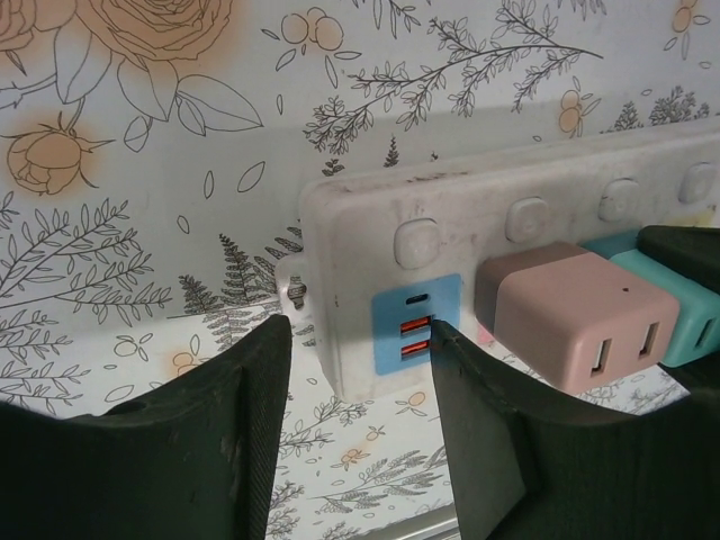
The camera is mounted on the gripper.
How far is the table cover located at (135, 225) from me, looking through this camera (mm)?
roughly 137 mm
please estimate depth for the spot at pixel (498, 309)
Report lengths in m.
roughly 0.144 m
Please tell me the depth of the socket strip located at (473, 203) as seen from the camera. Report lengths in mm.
roughly 141 mm
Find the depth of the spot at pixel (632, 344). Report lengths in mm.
roughly 125 mm
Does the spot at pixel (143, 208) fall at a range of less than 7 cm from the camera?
no
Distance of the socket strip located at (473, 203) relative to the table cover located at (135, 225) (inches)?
roughly 4.2 in
